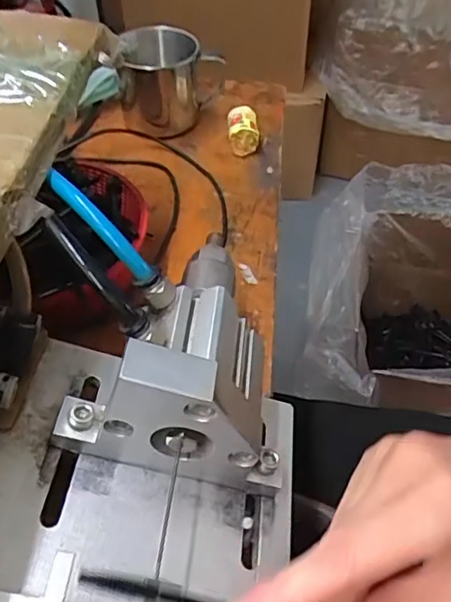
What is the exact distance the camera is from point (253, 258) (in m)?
0.411

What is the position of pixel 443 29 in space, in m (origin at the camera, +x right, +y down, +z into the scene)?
(0.489, -0.607, 1.273)

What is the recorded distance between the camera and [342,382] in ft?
2.258

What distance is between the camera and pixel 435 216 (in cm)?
87.7

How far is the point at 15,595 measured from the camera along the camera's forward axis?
8.26 inches

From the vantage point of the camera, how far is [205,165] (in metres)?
0.489

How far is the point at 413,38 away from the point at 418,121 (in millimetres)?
194

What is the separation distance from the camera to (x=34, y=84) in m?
0.277

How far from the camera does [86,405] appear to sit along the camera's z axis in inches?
10.11

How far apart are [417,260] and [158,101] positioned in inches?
24.26

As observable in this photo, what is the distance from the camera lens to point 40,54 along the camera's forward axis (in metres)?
0.299

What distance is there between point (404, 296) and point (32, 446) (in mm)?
905

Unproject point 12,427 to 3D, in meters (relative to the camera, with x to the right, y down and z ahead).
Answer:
(-0.095, 0.057, 0.255)

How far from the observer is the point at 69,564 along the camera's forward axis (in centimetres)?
22.6

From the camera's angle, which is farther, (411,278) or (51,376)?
(411,278)

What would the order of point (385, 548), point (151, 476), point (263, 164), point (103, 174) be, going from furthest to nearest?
point (263, 164), point (103, 174), point (151, 476), point (385, 548)

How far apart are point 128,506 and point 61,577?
0.130ft

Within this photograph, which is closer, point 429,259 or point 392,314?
point 429,259

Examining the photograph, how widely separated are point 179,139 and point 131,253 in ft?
0.955

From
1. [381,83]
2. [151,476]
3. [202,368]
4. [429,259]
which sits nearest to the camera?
[202,368]

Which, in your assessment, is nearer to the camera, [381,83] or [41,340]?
[41,340]

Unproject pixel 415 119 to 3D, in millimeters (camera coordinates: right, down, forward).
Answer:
(474, -451, 1412)

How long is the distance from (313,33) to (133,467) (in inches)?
73.79
